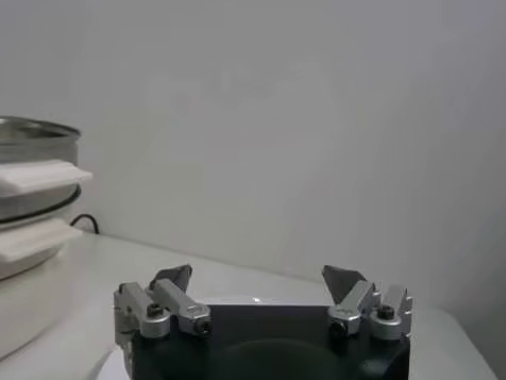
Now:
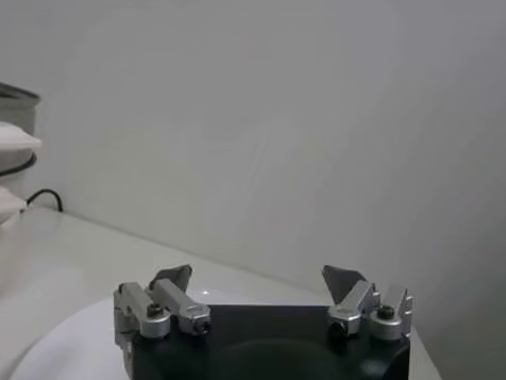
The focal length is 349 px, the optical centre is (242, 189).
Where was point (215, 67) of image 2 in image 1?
[235, 84]
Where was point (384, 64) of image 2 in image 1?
[401, 65]
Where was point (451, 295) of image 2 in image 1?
[489, 285]
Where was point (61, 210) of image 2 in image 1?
[97, 232]
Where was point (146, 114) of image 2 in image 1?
[172, 134]
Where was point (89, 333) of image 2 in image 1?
hidden
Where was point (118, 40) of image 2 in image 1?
[140, 67]
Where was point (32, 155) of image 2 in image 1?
[77, 186]
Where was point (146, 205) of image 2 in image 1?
[179, 222]
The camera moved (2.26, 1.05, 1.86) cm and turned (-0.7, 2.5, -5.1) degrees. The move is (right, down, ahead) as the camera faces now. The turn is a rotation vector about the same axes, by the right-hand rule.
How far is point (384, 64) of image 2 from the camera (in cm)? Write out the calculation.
Match in image 1: (401, 65)
Lens distortion: small
Without the rotation = (401, 65) rotated by (0.7, -2.5, 5.1) degrees = (394, 76)
Disparity in y = 76 − 64 = 12 px
Pixels from centre = 76 − 189 = -113 px
Depth = (focal length × move down − pixels from centre × move ahead) / disparity = (349 × 1.05 − (-113) × 1.86) / 12 = (366.45 − (-210.18)) / 12 = 576.63 / 12 = 48.1 cm
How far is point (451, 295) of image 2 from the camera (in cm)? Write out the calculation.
Match in image 1: (489, 285)
Lens distortion: small
Without the rotation = (489, 285) rotated by (0.7, -2.5, 5.1) degrees = (457, 298)
Disparity in x = 457 − 451 = 6 px, too small to triangulate
Estimated depth ≈ 50.8 cm
